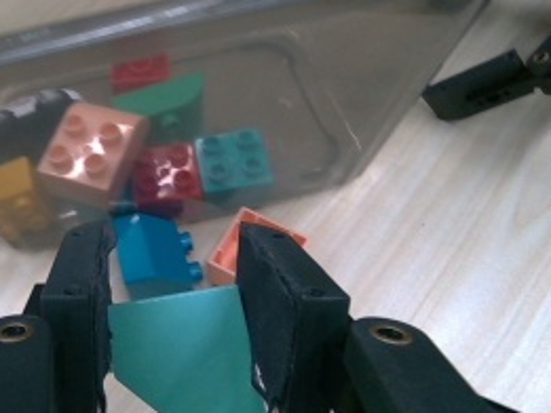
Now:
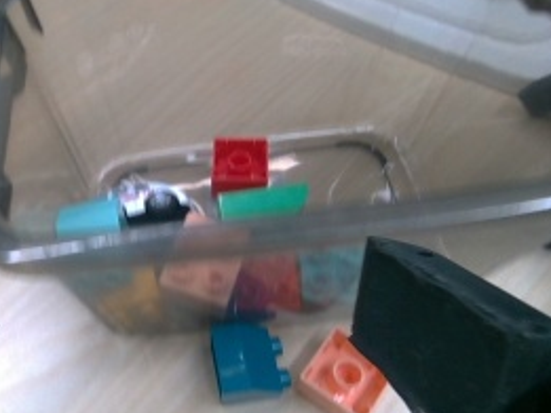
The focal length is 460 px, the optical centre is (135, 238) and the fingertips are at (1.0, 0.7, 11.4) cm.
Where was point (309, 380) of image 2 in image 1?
[222, 265]
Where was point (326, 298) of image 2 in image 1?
[228, 187]
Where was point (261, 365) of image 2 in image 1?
[166, 254]
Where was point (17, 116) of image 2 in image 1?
out of view
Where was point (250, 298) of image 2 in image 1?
[146, 188]
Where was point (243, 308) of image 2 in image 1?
[143, 202]
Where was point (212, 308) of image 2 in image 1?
[99, 196]
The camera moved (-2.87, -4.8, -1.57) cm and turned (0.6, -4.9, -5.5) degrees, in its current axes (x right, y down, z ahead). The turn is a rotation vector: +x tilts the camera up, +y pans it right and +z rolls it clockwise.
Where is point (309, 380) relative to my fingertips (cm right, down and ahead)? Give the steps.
In image 1: (222, 265)
Lens distortion: small
With the camera's turn undone = (222, 265) rotated by (-0.6, 4.9, 5.5) degrees = (260, 281)
Disparity in y = 281 - 380 = -99 px
Pixels from centre = 281 - 238 = 43 px
Depth = (focal length * move down - pixels from centre * move ahead) / disparity = (460 * (-4.8) - 43 * (-1.57)) / (-99) = (-2208 - (-67.51)) / (-99) = -2140.49 / (-99) = 21.6 cm
Right of the camera = (x - centre x) * depth / focal length = (309 - 135) * 21.6 / 460 = 8.2 cm
Down from the camera = (y - centre y) * depth / focal length = (380 - 238) * 21.6 / 460 = 6.7 cm
Offset = (right, down, depth) - fingertips = (8.2, 6.7, 21.6) - (1.0, 0.7, 11.4) = (7.2, 6.0, 10.2) cm
Would closing now pinch that exact spot? no
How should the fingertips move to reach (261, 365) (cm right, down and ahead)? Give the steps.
In image 1: (166, 254)
Lens distortion: small
With the camera's turn undone = (166, 254) rotated by (-0.6, 4.9, 5.5) degrees = (204, 264)
Disparity in y = 264 - 365 = -101 px
Pixels from centre = 264 - 238 = 26 px
Depth = (focal length * move down - pixels from centre * move ahead) / disparity = (460 * (-4.8) - 26 * (-1.57)) / (-101) = (-2208 - (-40.82)) / (-101) = -2167.18 / (-101) = 21.5 cm
Right of the camera = (x - centre x) * depth / focal length = (261 - 135) * 21.5 / 460 = 5.9 cm
Down from the camera = (y - centre y) * depth / focal length = (365 - 238) * 21.5 / 460 = 5.9 cm
Offset = (right, down, depth) - fingertips = (5.9, 5.9, 21.5) - (1.0, 0.7, 11.4) = (4.9, 5.2, 10.1) cm
Would closing now pinch that exact spot? no
